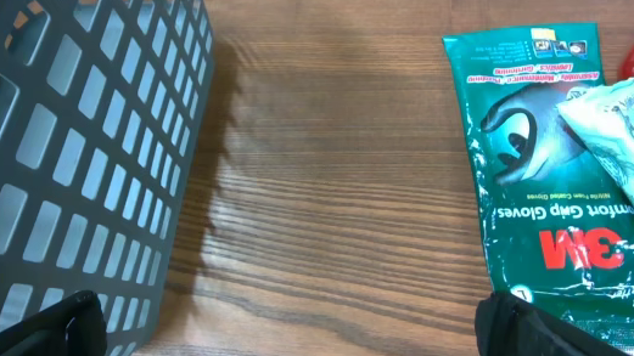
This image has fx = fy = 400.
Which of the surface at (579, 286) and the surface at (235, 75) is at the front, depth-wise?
The surface at (579, 286)
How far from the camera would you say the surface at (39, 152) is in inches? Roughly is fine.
7 inches
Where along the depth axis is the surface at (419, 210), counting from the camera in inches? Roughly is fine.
14 inches
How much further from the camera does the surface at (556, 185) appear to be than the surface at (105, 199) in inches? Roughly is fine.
4 inches
